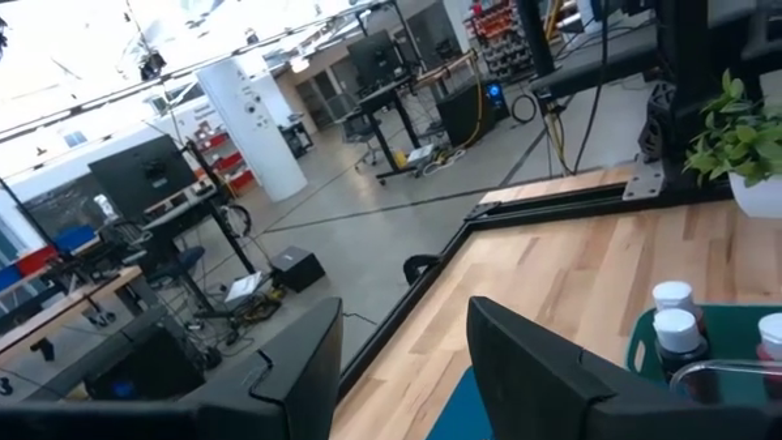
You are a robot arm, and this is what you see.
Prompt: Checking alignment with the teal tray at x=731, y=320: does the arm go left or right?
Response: Right, no doubt.

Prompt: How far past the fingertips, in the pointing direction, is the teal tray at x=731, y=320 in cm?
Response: I'd say 21.5 centimetres.

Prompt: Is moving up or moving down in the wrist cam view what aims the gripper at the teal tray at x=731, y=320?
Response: Down, as the camera sees it.

